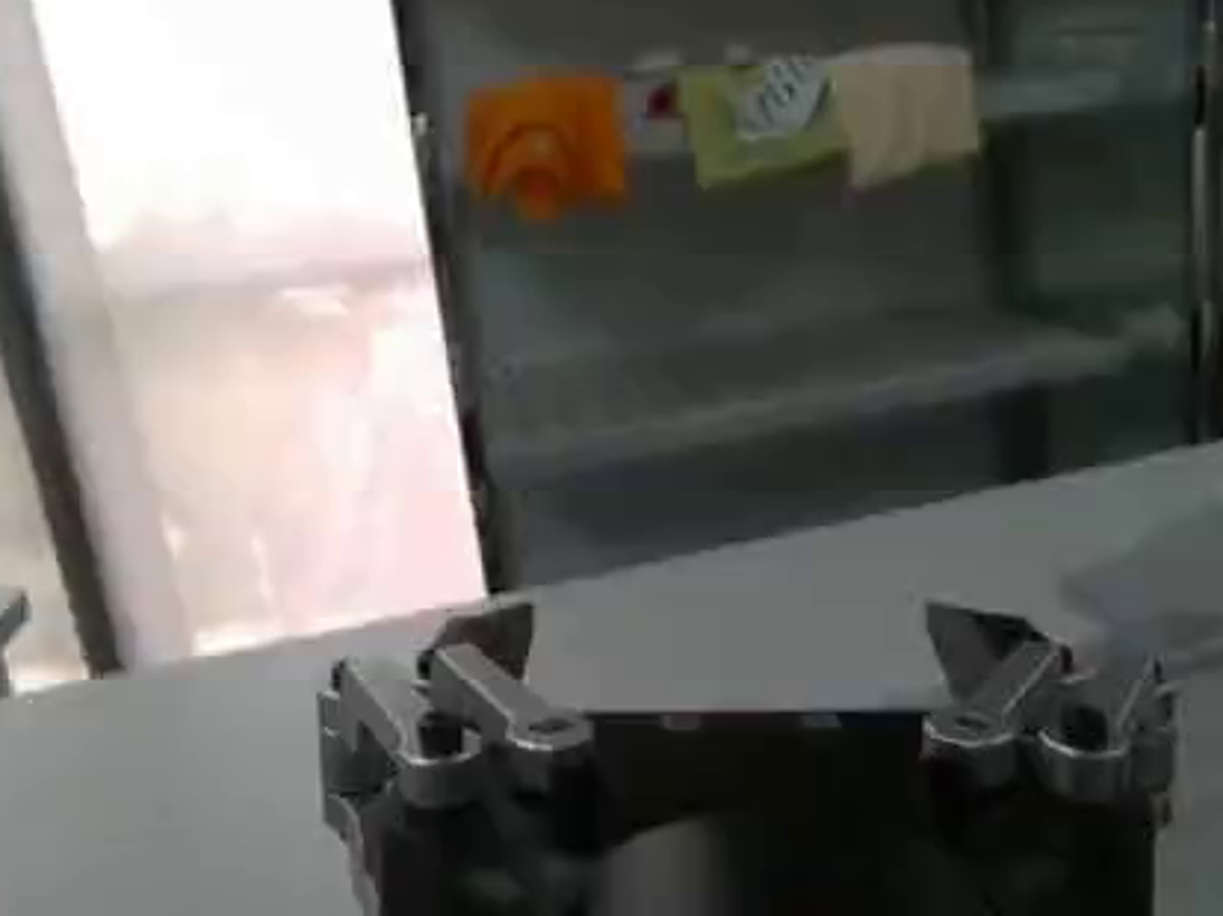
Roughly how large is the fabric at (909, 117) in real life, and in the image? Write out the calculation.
True size ~ 15.9 cm
Opposite edges: (895, 46), (920, 170)
Size in the image = sqrt((920 - 895)**2 + (170 - 46)**2) = 126 px
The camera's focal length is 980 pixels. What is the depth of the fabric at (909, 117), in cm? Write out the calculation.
Distance from the camera = focal length * true size / size in the image = 980 * 15.9 / 126 = 123.7 cm
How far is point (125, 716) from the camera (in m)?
0.554
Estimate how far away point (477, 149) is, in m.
1.115
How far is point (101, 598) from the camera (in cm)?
171.6
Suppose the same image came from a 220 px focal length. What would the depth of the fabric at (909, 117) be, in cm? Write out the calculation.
Distance from the camera = focal length * true size / size in the image = 220 * 15.9 / 126 = 27.8 cm
